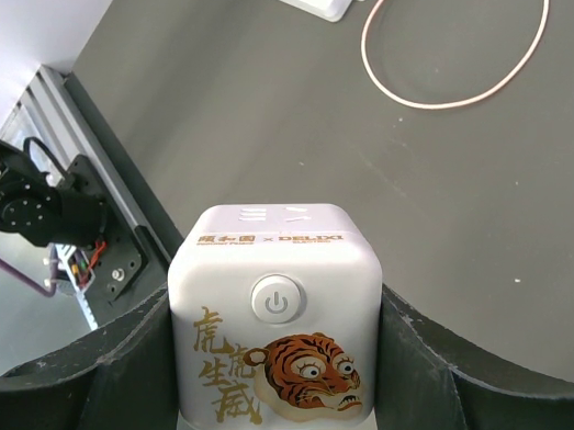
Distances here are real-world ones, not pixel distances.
Find the distance between the point at <571, 205> and the point at <562, 291>. No need to be exact.
=> 6 cm
How far is the point at <92, 353> from where the picture was taken? No need to be exact.
=> 8 cm
For the point at <370, 276> and the point at <571, 205>, whose distance to the camera is larger?
=> the point at <571, 205>
